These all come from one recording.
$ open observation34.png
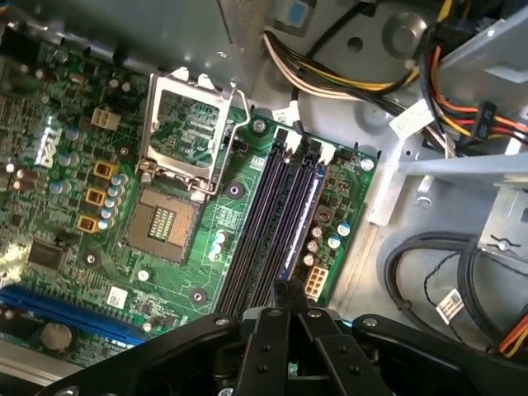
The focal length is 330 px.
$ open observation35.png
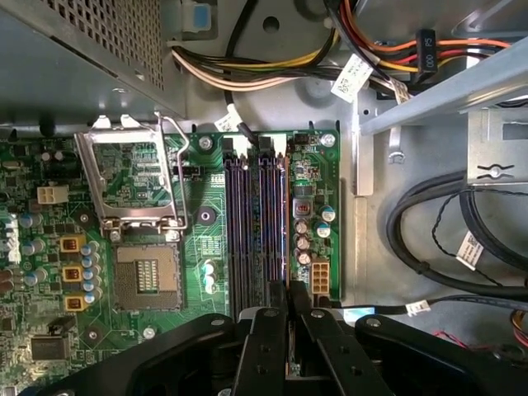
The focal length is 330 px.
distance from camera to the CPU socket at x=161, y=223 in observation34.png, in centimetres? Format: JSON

{"answer_cm": 21.2}

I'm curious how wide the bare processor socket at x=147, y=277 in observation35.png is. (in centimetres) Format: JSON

{"answer_cm": 4.0}

